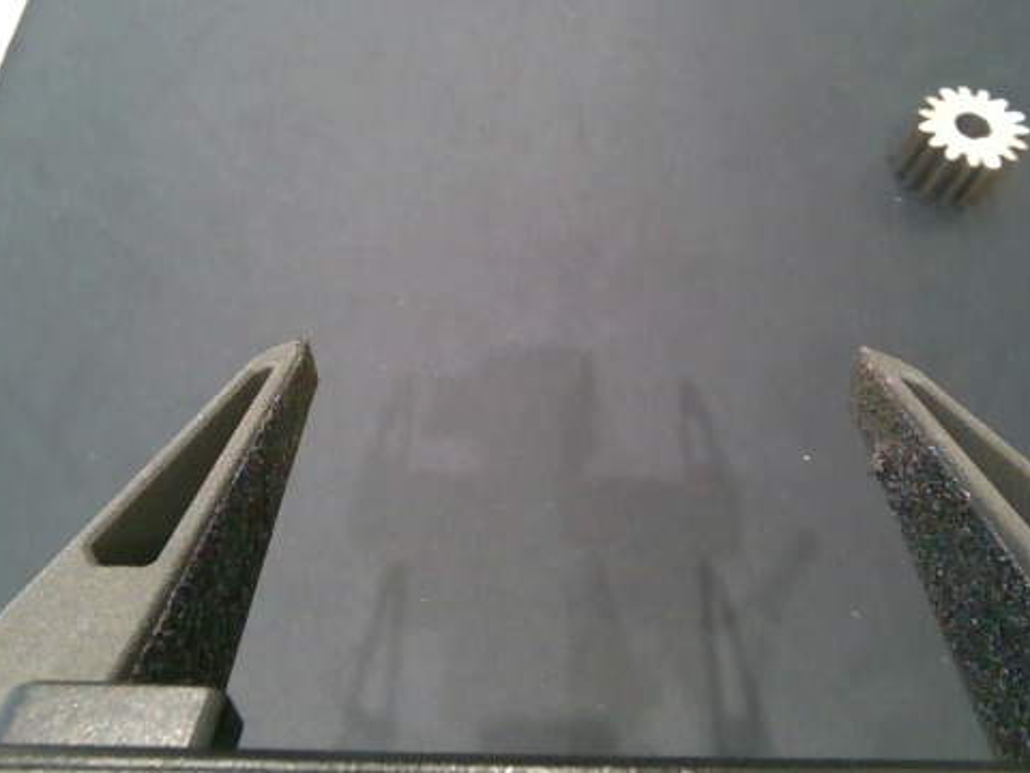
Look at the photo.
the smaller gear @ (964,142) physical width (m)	0.040
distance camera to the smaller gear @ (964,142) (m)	0.274
